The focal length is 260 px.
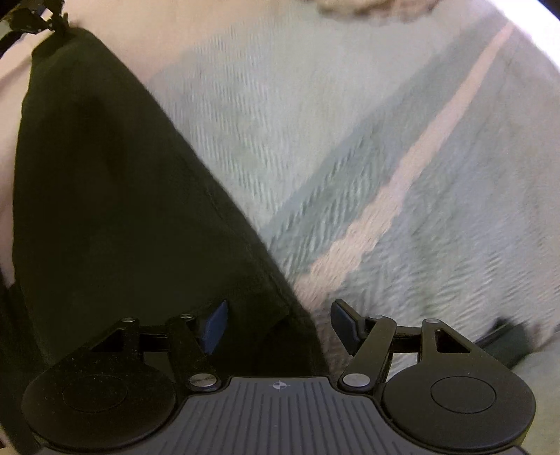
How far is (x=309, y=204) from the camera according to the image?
0.612 ft

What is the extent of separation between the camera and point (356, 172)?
188 millimetres

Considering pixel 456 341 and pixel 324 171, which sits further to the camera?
pixel 324 171

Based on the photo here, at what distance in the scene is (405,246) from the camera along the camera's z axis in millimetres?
174

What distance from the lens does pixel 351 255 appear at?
0.177 meters

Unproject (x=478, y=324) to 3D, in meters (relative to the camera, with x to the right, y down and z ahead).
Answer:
(0.167, 0.069, 0.156)

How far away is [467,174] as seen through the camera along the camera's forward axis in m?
0.180

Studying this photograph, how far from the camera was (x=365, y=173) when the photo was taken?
0.187 metres

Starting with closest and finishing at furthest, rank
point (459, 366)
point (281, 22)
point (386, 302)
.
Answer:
point (459, 366), point (386, 302), point (281, 22)

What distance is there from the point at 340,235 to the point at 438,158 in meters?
0.116

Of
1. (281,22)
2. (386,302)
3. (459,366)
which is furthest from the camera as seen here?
(281,22)

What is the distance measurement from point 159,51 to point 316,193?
25.9 cm

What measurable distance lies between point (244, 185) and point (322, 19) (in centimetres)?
24.7

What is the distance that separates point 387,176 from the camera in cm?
18.5

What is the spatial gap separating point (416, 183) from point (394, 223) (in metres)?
0.041

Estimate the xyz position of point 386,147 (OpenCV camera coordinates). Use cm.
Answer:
(9.1, -7.4, 19.0)

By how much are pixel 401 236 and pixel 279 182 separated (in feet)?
0.328

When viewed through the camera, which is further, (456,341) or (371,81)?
(371,81)

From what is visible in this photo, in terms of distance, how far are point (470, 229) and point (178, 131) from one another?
265mm

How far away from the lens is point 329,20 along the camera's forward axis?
0.230m

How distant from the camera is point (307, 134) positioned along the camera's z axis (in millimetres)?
199

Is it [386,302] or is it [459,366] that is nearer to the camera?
[459,366]

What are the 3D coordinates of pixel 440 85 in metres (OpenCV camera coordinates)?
(0.179, -0.165, 0.201)
